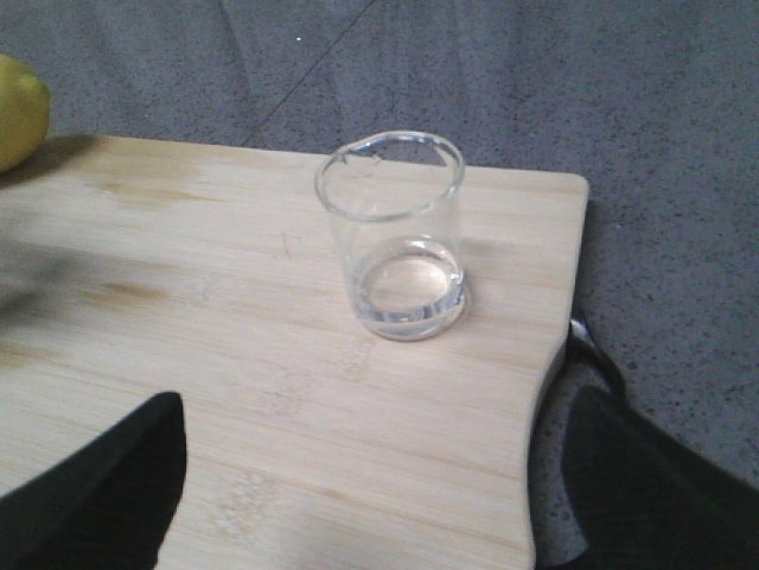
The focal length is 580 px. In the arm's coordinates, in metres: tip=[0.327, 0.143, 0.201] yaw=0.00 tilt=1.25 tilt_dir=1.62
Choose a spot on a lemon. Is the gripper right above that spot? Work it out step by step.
Lemon: at (25, 95)
Spot straight below the gripper: (422, 564)
Gap right in the image ~ -0.191 m
Gap up in the image ~ 0.237 m
Image right, in the arm's axes = (cos(yaw), sin(yaw)) = (cos(0.00), sin(0.00)) = (1.000, 0.000)
Image up, in the arm's axes = (-sin(yaw), cos(yaw)) = (0.000, 1.000)
Move = gap right * image right + gap up * image up = -0.191 * (1.000, 0.000) + 0.237 * (0.000, 1.000) = (-0.191, 0.237) m
New position = tip + move = (0.327, 0.143) + (-0.191, 0.237) = (0.136, 0.380) m
Distance to move = sqrt((-0.191)**2 + 0.237**2) = 0.304 m
Lined up (within 0.02 m)? 0.304 >= 0.02, so no
